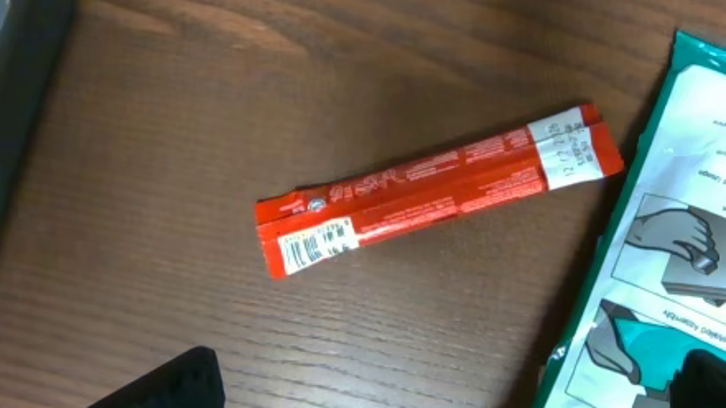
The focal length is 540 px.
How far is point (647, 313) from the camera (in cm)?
20.0
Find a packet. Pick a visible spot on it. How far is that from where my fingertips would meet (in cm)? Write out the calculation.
Where the fingertips would meet: pixel (437, 378), depth ≈ 9.5 cm
Packet: pixel (338, 216), depth ≈ 22.5 cm
Ahead = object depth - fingertip depth = 22.5 - 9.5 = 13.0 cm
Right of the fingertips ≈ -4.3 cm
Down from the fingertips ≈ -2.2 cm
Straight-line distance = √(ahead² + right² + down²) = √(13.0² + (-4.3)² + (-2.2)²) = 13.9 cm
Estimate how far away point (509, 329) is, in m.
0.23
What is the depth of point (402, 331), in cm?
23.0
